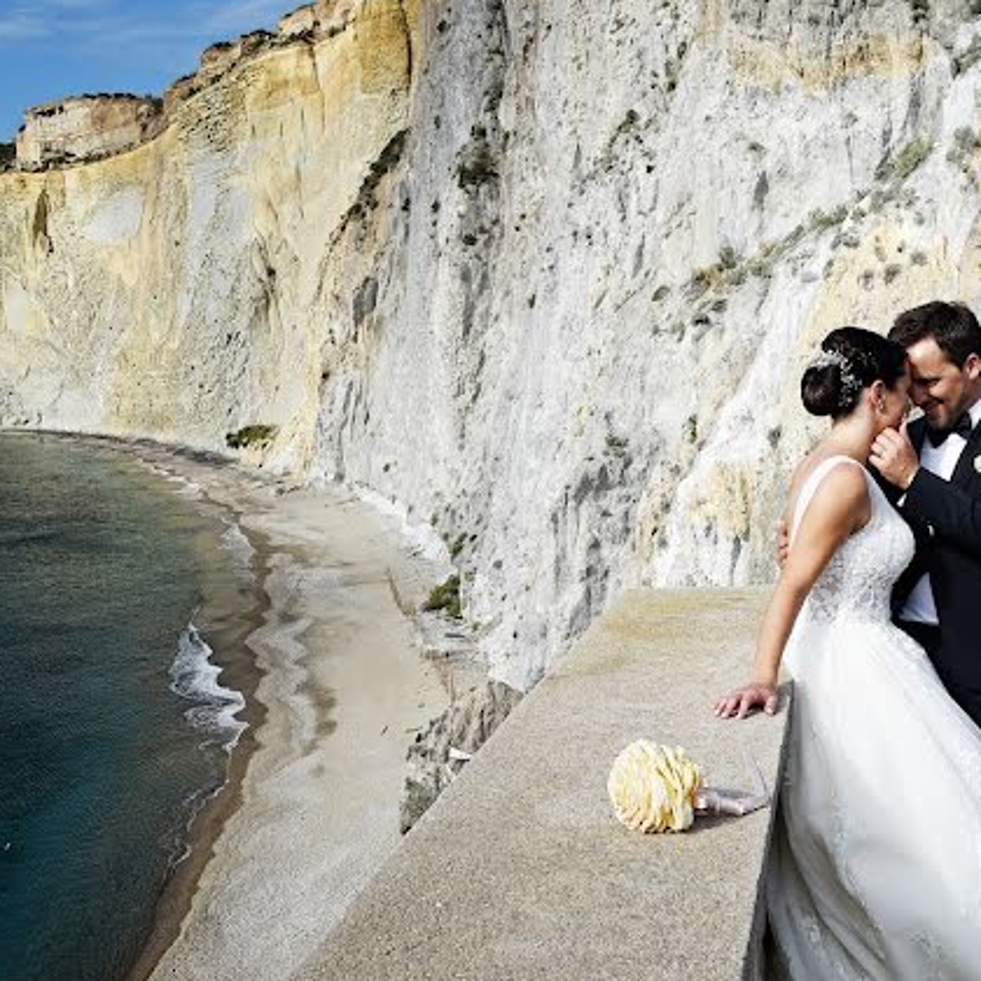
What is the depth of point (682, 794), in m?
2.742
